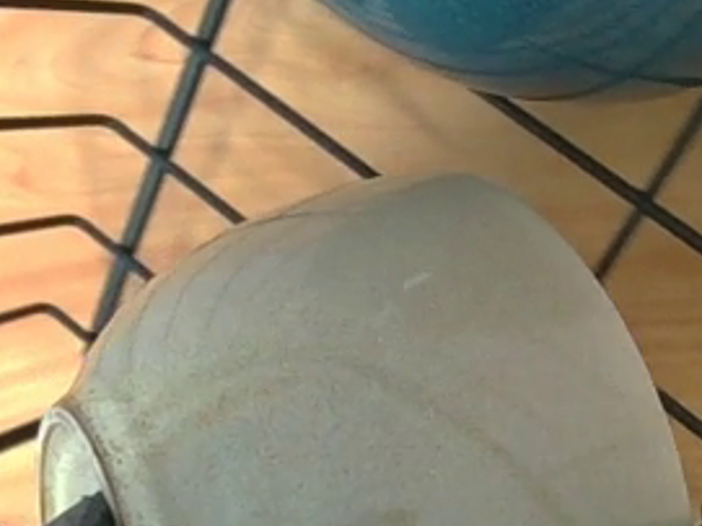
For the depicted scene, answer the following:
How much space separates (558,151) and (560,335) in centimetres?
9.1

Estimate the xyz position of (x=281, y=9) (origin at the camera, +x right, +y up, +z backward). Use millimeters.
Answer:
(-15, 55, -253)

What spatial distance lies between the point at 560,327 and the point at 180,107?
0.16m

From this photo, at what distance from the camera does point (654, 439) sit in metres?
0.13

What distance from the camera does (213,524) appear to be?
130mm

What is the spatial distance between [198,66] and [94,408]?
0.480 ft

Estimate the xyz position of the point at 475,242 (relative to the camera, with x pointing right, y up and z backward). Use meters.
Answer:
(0.016, 0.002, -0.143)

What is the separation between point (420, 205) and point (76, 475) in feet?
0.19

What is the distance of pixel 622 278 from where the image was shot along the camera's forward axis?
0.709 ft

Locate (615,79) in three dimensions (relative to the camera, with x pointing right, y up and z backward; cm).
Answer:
(3.9, 2.6, -16.4)

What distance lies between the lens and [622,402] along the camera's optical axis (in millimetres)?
133

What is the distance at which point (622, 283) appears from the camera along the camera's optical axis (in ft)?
0.71

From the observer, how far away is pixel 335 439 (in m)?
0.13

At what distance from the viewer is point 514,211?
0.15 metres

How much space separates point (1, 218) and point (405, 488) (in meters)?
0.22

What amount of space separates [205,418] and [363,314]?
22mm

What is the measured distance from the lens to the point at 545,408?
0.13 metres

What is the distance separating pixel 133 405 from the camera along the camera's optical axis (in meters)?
0.14
